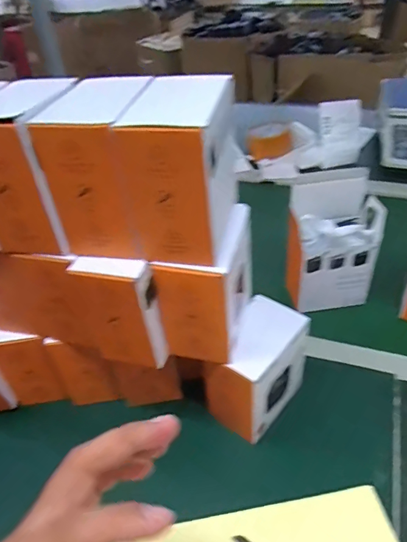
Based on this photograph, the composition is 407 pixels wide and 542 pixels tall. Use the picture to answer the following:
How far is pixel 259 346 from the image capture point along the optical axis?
44.3 cm

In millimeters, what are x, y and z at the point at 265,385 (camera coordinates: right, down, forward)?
(60, 110, 408)

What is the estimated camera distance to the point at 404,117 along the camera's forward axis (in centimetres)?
85.3

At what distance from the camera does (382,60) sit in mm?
1799

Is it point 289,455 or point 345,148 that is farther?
point 345,148

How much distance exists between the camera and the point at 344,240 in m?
0.539

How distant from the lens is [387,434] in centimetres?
44.7

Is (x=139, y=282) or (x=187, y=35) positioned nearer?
(x=139, y=282)

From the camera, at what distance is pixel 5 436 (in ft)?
1.678

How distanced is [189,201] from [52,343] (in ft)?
0.762

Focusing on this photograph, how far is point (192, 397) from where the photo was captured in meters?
0.500

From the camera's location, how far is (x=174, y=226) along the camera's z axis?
0.317m

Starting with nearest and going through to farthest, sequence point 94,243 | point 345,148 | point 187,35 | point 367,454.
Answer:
point 94,243
point 367,454
point 345,148
point 187,35

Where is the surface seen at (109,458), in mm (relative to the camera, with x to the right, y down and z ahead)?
(-47, 94, 213)

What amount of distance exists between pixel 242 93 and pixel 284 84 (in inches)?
13.06

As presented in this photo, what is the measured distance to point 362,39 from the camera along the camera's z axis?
1.841m

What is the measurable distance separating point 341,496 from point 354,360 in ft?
0.527

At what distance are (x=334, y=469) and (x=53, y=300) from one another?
32.4 cm

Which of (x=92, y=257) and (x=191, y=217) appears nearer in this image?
(x=191, y=217)

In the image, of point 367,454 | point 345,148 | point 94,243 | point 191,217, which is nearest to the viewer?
point 191,217

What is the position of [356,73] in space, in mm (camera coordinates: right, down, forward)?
(605, -784, 1682)

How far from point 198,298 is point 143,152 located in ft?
0.411

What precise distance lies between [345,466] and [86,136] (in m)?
0.393
